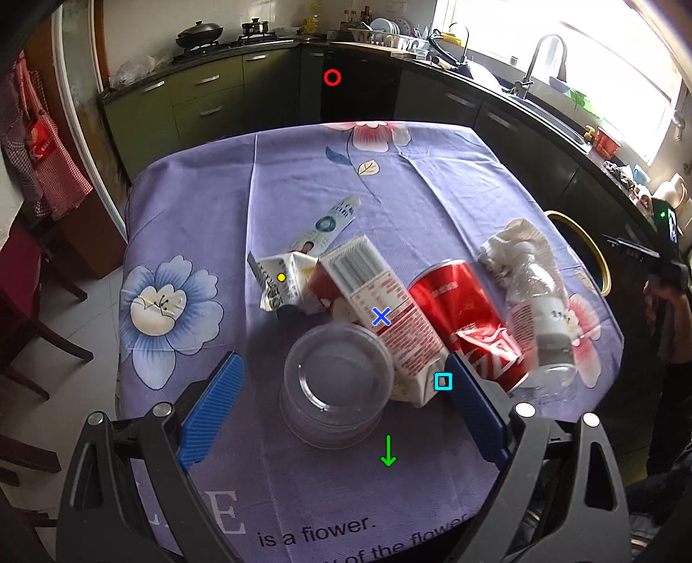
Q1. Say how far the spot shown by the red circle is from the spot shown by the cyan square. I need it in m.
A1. 1.614 m

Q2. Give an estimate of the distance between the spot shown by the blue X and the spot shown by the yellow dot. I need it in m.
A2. 0.077 m

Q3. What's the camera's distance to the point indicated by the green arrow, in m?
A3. 0.162 m

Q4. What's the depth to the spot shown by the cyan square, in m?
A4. 0.154 m

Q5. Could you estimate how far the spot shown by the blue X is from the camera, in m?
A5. 0.157 m

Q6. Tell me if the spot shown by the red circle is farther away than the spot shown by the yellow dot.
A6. yes

